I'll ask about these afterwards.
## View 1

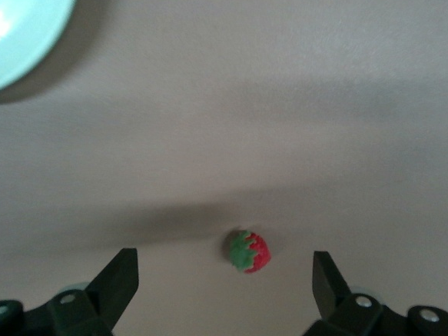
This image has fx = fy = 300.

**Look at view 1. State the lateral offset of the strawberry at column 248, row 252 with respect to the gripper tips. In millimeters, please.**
right 13 mm

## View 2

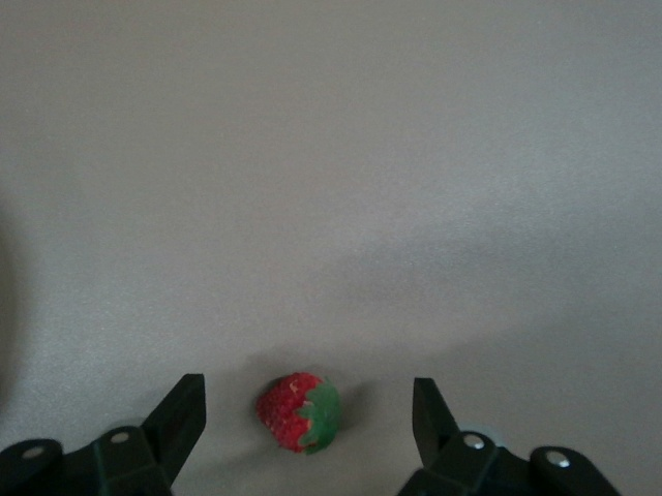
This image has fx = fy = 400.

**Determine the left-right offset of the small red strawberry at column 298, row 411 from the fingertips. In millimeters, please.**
left 4 mm

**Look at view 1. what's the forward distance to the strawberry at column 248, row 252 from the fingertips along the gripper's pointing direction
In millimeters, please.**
~67 mm

